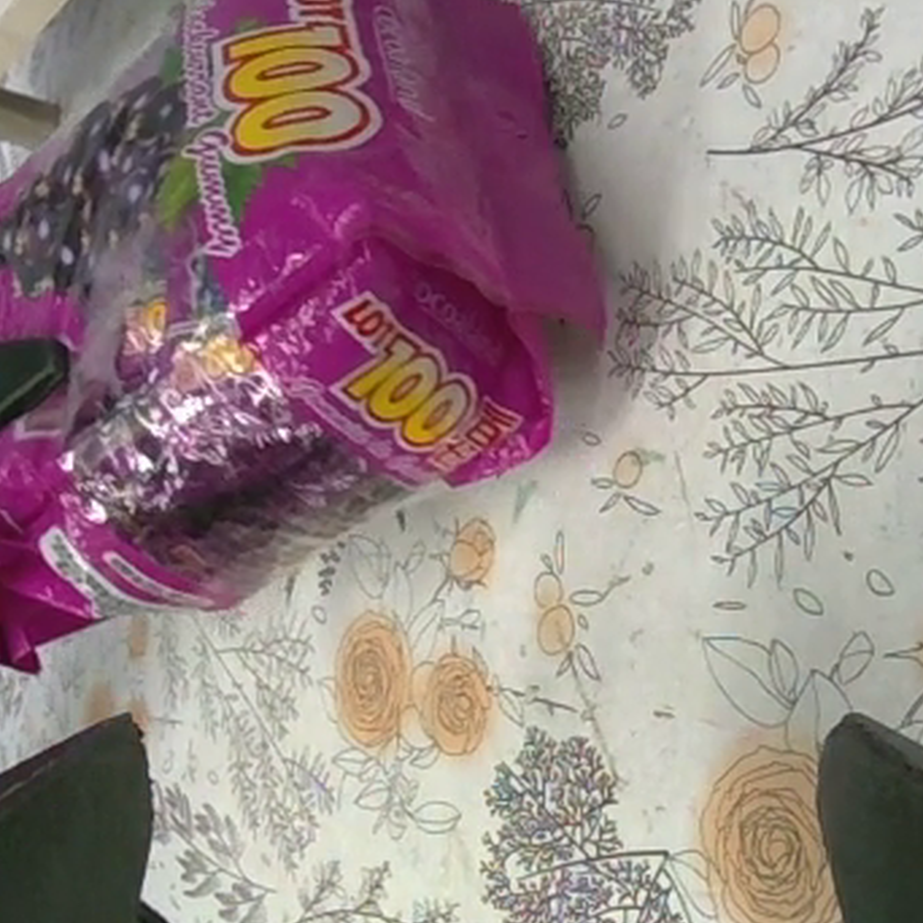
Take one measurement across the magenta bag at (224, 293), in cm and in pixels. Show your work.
Physical span ≈ 11.2 cm
Edges: (123, 88), (343, 533)
Span in pixels = √((343 − 123)² + (533 − 88)²) = 496 px
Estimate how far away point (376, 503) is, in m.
0.251
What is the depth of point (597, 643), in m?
0.264
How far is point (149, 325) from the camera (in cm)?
23.1
